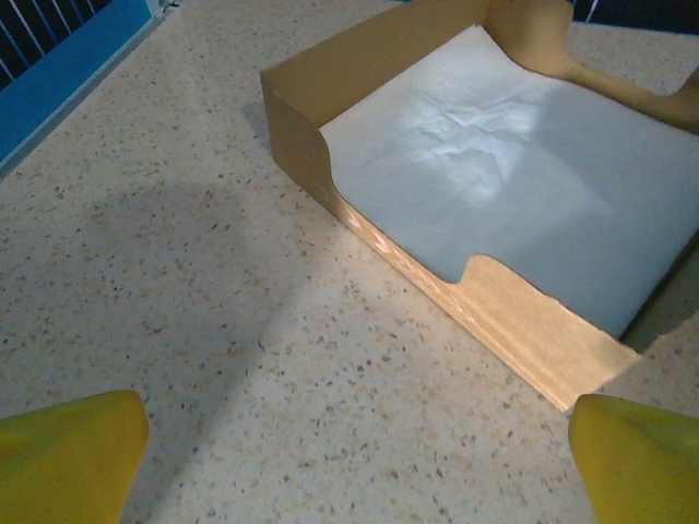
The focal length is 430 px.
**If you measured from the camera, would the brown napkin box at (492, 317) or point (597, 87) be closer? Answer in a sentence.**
Depth-wise, of the brown napkin box at (492, 317) and point (597, 87), the nearer is the brown napkin box at (492, 317).

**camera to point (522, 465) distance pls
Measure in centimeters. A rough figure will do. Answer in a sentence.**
The range from the camera to point (522, 465) is 16 centimeters.

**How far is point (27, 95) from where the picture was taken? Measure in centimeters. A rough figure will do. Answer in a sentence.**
The distance between the lens and point (27, 95) is 32 centimeters.

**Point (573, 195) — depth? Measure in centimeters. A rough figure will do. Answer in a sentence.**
The camera sees point (573, 195) at a depth of 23 centimeters.

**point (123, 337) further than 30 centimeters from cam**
no

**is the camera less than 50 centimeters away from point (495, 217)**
yes

